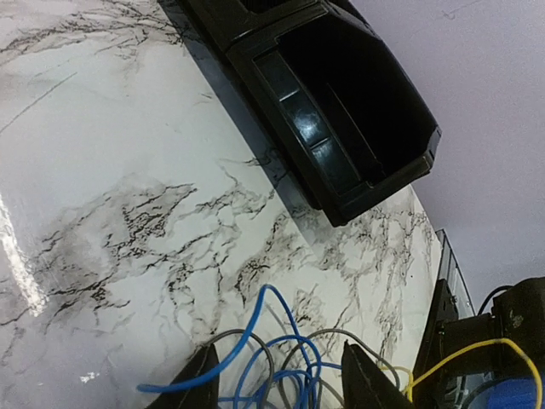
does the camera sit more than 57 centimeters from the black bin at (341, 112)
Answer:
No
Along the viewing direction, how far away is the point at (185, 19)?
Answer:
17.8 centimeters
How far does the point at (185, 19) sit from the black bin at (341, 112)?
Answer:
17.7 centimeters
